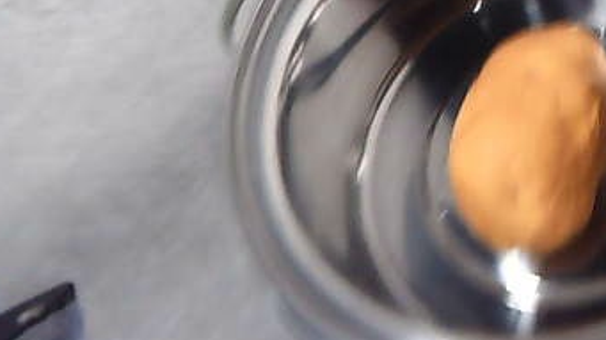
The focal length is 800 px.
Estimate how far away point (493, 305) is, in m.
0.35
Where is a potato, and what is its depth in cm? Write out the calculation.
Location: (530, 145)
Edge pixels: (516, 245), (547, 25)
Size in pixels = sqrt((547 - 516)^2 + (245 - 25)^2) = 222 px
Physical size ≈ 9.0 cm
Distance from the camera = focal length * physical size / size in pixels = 800 * 9.0 / 222 = 32.4 cm
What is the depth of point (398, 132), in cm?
38.5
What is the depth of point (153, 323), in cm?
46.4
